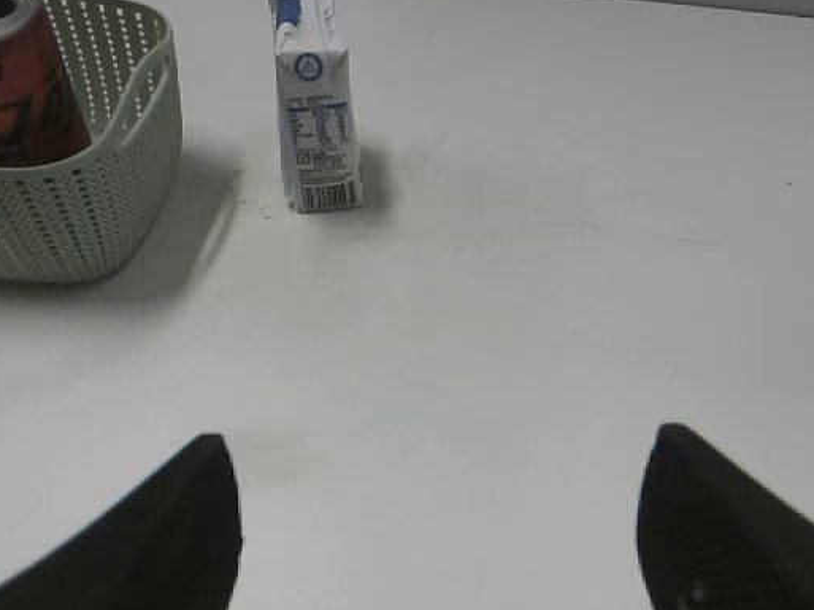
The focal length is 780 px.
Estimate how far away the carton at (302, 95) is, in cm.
40.1
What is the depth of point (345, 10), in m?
0.606
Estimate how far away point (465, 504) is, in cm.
35.1
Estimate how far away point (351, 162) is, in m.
0.440
